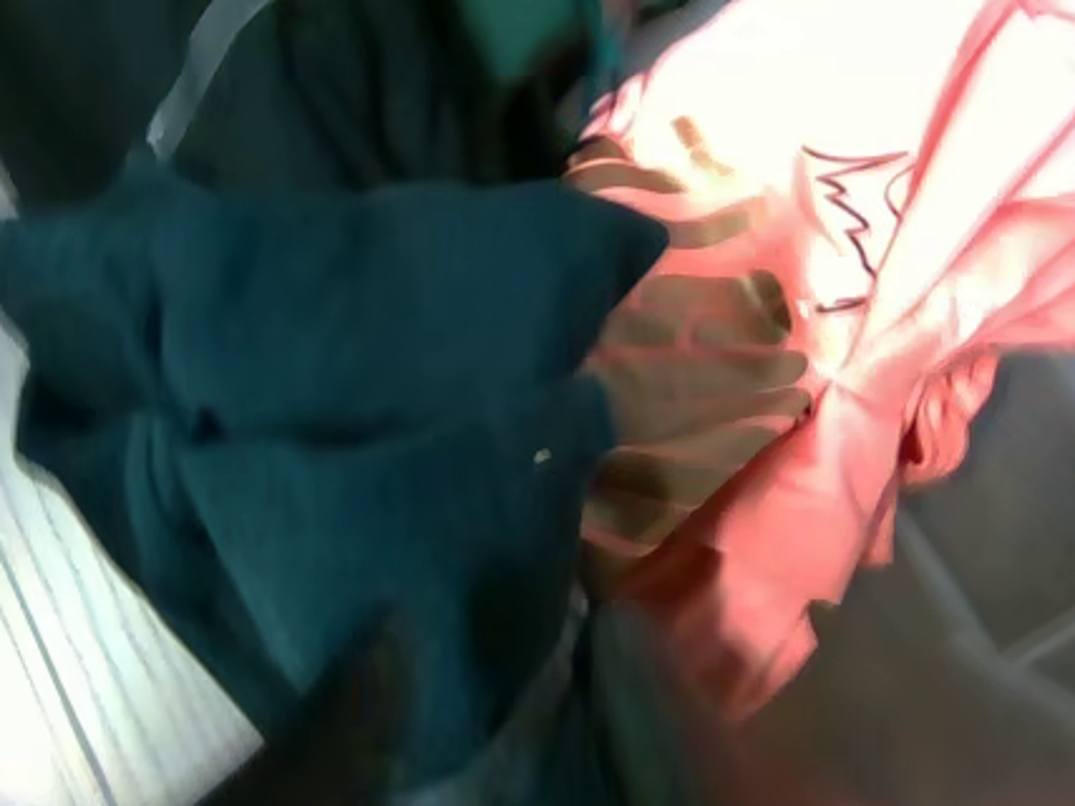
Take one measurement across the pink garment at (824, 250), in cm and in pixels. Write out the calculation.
True span ~ 12.2 cm
Endpoints: (639, 76), (984, 401)
Span in pixels = sqrt((984 - 639)**2 + (401 - 76)**2) = 474 px
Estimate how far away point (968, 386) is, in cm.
20.0
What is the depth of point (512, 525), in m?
0.11
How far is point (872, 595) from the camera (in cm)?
23.3
